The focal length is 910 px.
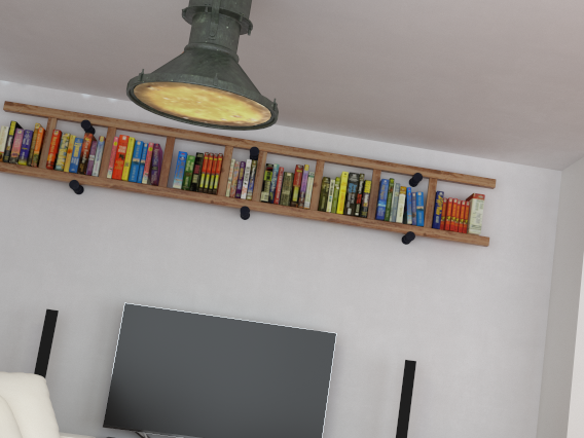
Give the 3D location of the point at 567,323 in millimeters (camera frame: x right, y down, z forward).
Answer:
(1598, 607, 5207)

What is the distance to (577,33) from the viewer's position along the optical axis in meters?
3.64

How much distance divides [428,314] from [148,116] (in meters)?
2.10

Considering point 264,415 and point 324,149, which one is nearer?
point 264,415

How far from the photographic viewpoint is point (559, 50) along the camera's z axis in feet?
12.6

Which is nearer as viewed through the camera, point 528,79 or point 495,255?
point 528,79

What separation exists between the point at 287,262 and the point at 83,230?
4.03 feet

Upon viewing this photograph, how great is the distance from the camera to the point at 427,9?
365 centimetres

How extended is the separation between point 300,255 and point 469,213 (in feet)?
3.48

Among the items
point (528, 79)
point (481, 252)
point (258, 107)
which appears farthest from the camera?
point (481, 252)

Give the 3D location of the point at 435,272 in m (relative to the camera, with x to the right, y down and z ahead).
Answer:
(0.89, 0.33, 5.60)

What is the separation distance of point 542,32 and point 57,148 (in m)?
2.98

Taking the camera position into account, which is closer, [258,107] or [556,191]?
[258,107]

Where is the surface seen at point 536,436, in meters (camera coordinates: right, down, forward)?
(1.48, 1.32, 5.45)

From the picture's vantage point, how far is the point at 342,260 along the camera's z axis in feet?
18.3

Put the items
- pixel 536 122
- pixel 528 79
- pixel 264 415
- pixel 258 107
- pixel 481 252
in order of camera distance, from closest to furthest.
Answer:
1. pixel 258 107
2. pixel 528 79
3. pixel 536 122
4. pixel 264 415
5. pixel 481 252

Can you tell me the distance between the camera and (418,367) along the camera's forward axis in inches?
216

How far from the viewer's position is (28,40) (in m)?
4.84

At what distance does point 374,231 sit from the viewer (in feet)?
18.4

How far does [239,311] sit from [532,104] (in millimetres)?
2124

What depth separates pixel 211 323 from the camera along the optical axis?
529 cm

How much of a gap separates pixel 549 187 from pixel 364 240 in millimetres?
1242

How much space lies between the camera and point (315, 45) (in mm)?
4251
